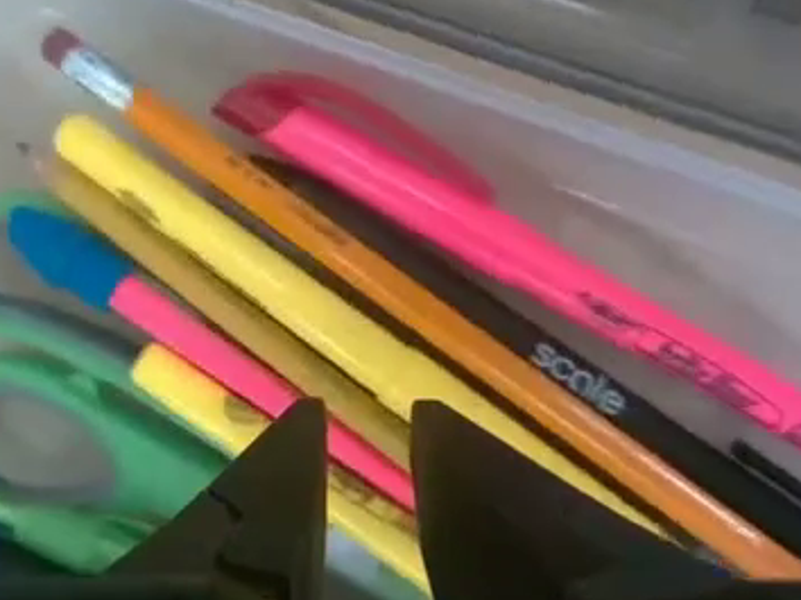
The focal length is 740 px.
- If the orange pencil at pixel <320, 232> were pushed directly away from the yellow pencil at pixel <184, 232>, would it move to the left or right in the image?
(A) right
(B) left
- A
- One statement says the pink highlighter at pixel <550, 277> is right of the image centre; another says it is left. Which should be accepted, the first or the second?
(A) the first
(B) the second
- A
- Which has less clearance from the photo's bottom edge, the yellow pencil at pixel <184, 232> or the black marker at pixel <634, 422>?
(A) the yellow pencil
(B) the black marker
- B
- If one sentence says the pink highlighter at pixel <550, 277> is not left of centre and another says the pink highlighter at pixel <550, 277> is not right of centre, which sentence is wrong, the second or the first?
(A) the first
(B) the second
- B
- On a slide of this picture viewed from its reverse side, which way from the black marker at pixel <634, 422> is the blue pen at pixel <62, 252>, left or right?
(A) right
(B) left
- A
